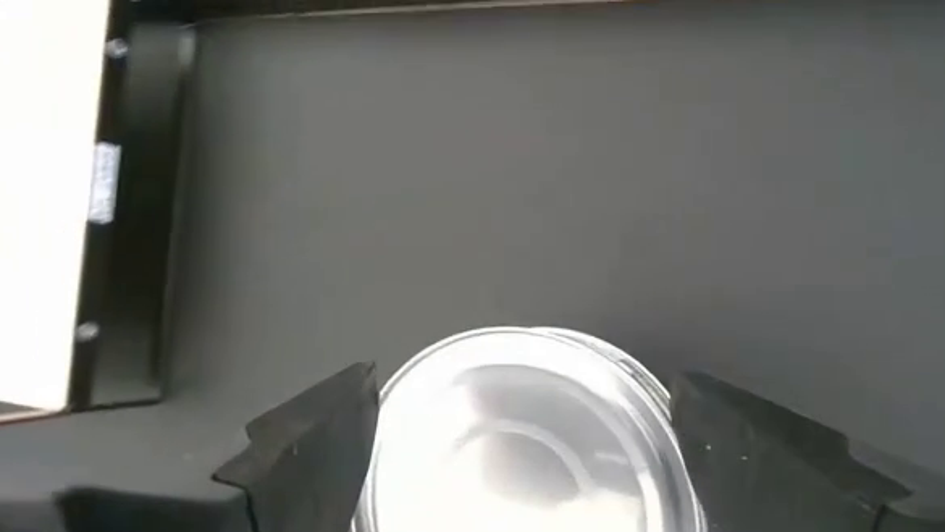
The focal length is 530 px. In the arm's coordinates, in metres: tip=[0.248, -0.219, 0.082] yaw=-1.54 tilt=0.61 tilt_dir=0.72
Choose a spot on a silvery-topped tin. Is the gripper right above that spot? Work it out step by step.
Silvery-topped tin: at (520, 445)
Going straight down, the gripper lands at: (569, 375)
Offset right in the image ~ -0.015 m
Offset up in the image ~ -0.020 m
Image right, in the arm's axes = (cos(yaw), sin(yaw)) = (cos(-1.54), sin(-1.54)) = (0.031, -1.000)
Image up, in the arm's axes = (-sin(yaw), cos(yaw)) = (1.000, 0.031)
Move = offset right * image right + offset up * image up = -0.015 * (0.031, -1.000) + (-0.020) * (1.000, 0.031) = (-0.020, 0.014) m
Goal = tip + move = (0.248, -0.219) + (-0.020, 0.014) = (0.228, -0.205) m
Length of the move = sqrt((-0.020)**2 + 0.014**2) = 0.024 m
Lined up (within 0.02 m)? 0.024 >= 0.02, so no
